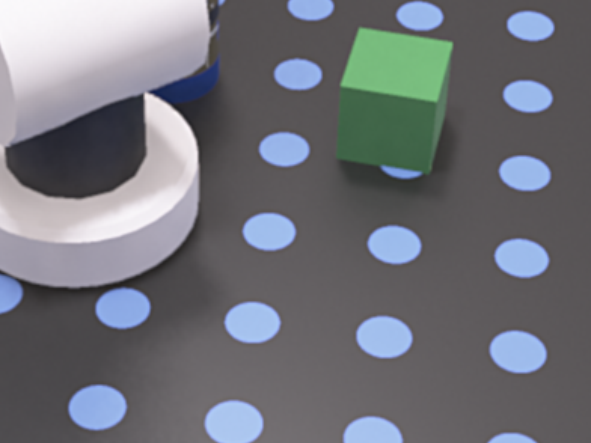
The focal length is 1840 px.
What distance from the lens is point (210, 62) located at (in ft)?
2.927

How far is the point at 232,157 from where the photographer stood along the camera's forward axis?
86.9 cm

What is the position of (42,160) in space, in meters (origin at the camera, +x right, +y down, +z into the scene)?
(-0.108, -0.026, 0.781)

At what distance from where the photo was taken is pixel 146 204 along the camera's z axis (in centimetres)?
79.4

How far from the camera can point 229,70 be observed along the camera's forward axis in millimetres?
916

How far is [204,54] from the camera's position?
0.769 meters

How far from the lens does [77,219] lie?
785 mm

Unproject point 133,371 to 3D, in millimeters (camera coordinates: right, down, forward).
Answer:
(-68, 63, 771)

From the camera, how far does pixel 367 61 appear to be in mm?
854

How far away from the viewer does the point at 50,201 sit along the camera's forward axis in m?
0.793

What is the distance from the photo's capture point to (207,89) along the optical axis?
35.50 inches
